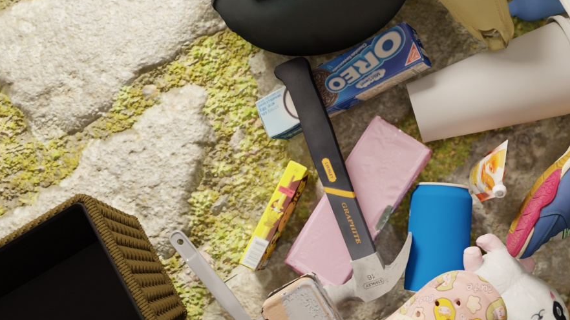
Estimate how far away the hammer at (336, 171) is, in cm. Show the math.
Edges: (305, 59), (363, 301)
Physical size across the line of sight ~ 30.9 cm
Apparent size = sqrt((363 - 305)**2 + (301 - 59)**2) = 249 px
Focal length ~ 590 px
Depth = focal length * physical size / apparent size = 590 * 30.9 / 249 = 73.2 cm
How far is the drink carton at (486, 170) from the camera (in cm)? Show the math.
Edges: (504, 141), (502, 197)
Physical size across the line of sight ~ 7.1 cm
Apparent size = sqrt((504 - 502)**2 + (197 - 141)**2) = 56 px
Depth = focal length * physical size / apparent size = 590 * 7.1 / 56 = 74.8 cm
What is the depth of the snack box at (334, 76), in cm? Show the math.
Edges: (261, 121), (420, 41)
Physical size across the line of sight ~ 23.1 cm
Apparent size = sqrt((420 - 261)**2 + (121 - 41)**2) = 178 px
Depth = focal length * physical size / apparent size = 590 * 23.1 / 178 = 76.6 cm
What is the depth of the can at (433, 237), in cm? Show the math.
Edges: (424, 182), (417, 291)
Physical size across the line of sight ~ 14.0 cm
Apparent size = sqrt((424 - 417)**2 + (291 - 182)**2) = 109 px
Depth = focal length * physical size / apparent size = 590 * 14.0 / 109 = 75.8 cm
